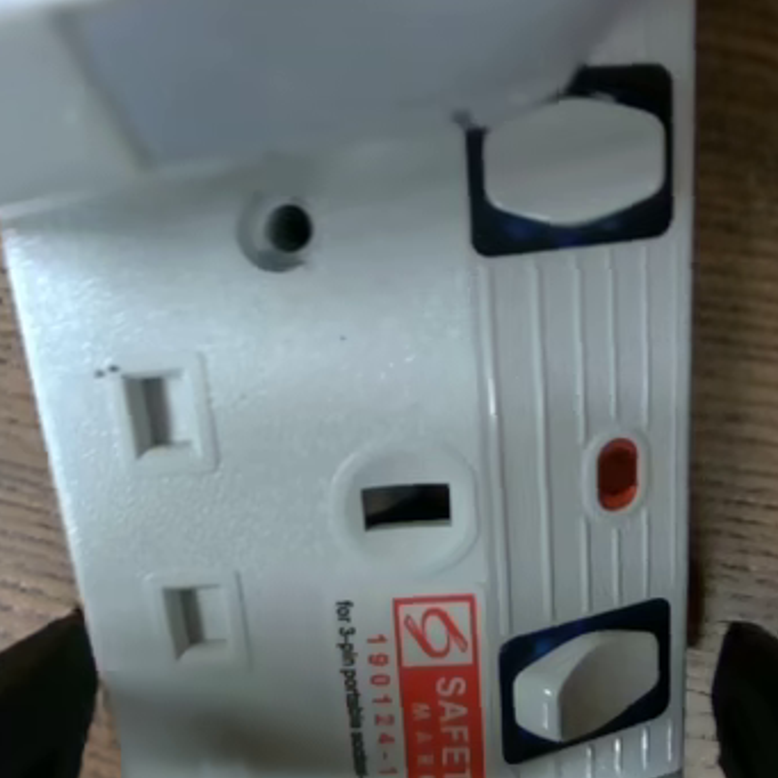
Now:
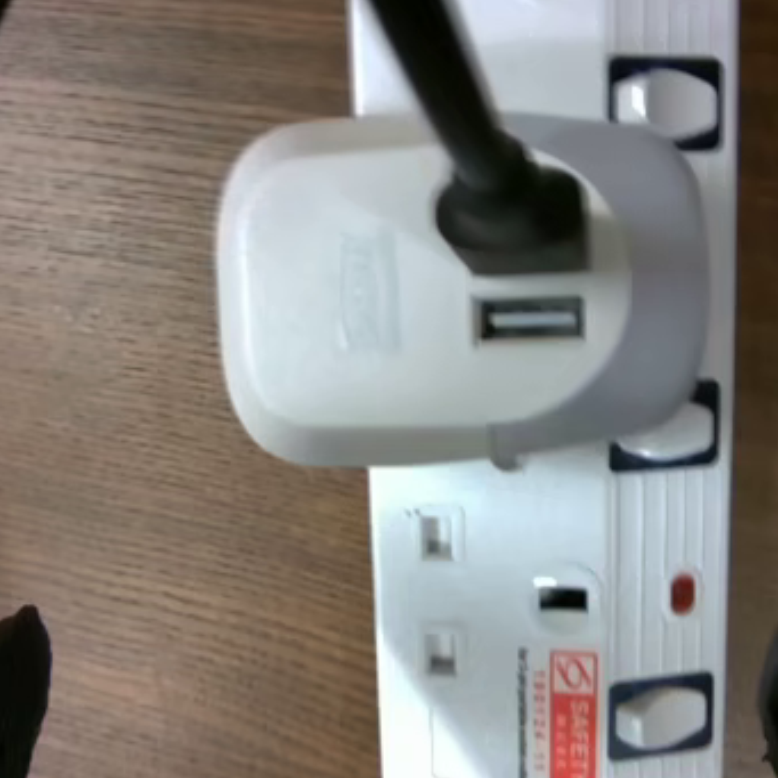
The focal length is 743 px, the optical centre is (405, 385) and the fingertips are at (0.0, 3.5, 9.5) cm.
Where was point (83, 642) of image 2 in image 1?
out of view
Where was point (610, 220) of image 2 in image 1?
out of view
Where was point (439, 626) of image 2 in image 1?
[186, 572]
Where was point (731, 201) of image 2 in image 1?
out of view
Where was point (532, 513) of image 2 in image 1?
[335, 348]
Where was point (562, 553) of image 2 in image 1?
[397, 421]
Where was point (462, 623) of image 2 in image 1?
[227, 565]
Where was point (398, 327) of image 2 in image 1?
out of view
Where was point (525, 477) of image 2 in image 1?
[315, 278]
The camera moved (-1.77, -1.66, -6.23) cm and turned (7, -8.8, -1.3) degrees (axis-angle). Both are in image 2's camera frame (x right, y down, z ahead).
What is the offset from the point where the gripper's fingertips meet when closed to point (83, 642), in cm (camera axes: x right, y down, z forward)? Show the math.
In image 1: out of view, so can't triangulate
Depth ≈ 18.2 cm
Right of the camera = (x - centre x) · depth / focal length = (83 - 405) · 18.2 / 743 = -7.9 cm
Down from the camera = (y - centre y) · depth / focal length = (642 - 385) · 18.2 / 743 = 6.3 cm
Offset = (right, down, depth) - fingertips = (-7.9, 6.3, 18.2) - (0.0, 3.5, 9.5) = (-7.9, 2.8, 8.7) cm
Would closing now pinch that exact spot? no
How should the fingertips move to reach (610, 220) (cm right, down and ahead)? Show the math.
In image 1: out of view, so can't triangulate
Depth ≈ 9.1 cm
Right of the camera = (x - centre x) · depth / focal length = (610 - 405) · 9.1 / 743 = 2.5 cm
Down from the camera = (y - centre y) · depth / focal length = (220 - 385) · 9.1 / 743 = -2.0 cm
Offset = (right, down, depth) - fingertips = (2.5, -2.0, 9.1) - (0.0, 3.5, 9.5) = (2.5, -5.5, -0.4) cm
Would closing now pinch that exact spot? no
